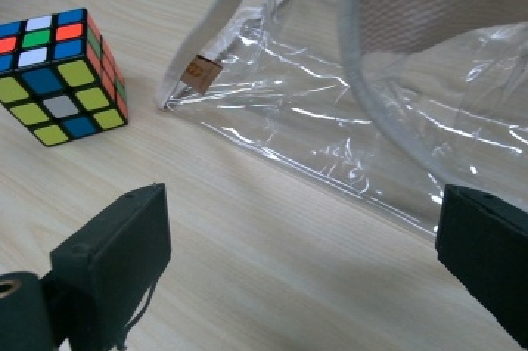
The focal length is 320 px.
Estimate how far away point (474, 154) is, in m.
0.192
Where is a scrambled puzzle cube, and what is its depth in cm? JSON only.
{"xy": [50, 74], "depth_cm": 17.7}
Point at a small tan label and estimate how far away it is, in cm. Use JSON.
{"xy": [202, 70], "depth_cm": 20.4}
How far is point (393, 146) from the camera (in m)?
0.198
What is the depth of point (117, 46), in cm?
27.8
